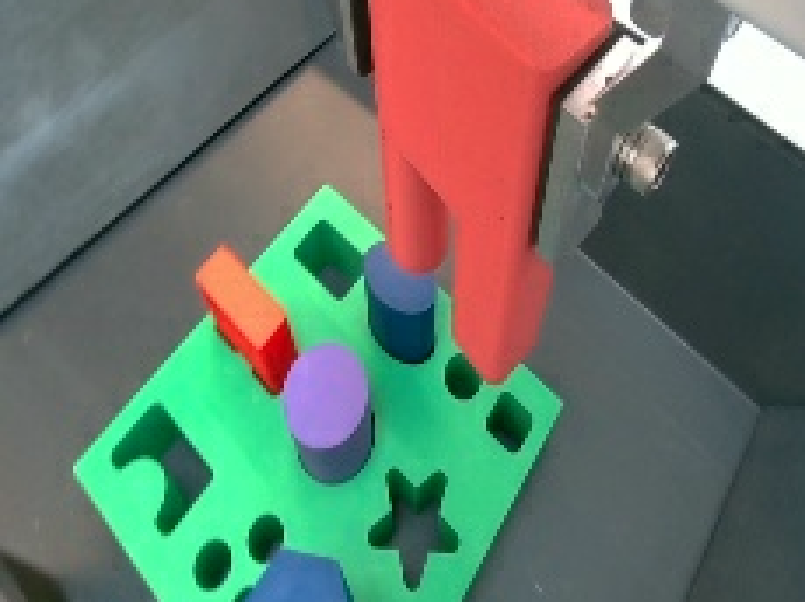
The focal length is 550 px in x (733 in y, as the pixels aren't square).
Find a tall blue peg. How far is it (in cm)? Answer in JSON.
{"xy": [407, 306], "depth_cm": 34.9}
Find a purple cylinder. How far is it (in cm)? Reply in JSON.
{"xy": [323, 411], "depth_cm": 31.7}
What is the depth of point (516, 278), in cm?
14.4
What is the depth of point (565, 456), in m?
0.41
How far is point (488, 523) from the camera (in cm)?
34.0
